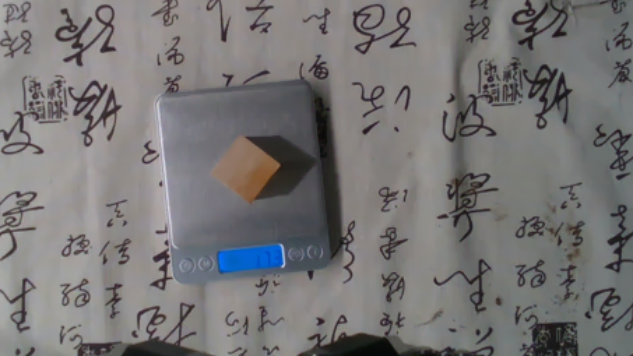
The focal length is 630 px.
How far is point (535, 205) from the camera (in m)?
0.421
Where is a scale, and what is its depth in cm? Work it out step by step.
Position in the image: (235, 239)
Edge pixels: (233, 86), (253, 275)
Size in the image = √((253 - 233)² + (275 - 86)²) = 190 px
Real size ≈ 12.4 cm
Distance = focal length × real size / size in the image = 630 × 12.4 / 190 = 41.1 cm
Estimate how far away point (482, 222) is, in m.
0.421
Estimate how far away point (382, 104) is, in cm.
42.1
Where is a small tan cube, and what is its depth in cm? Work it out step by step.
Position in the image: (245, 169)
Edge pixels: (224, 153), (265, 183)
Size in the image = √((265 - 224)² + (183 - 153)²) = 51 px
Real size ≈ 3.1 cm
Distance = focal length × real size / size in the image = 630 × 3.1 / 51 = 38.3 cm
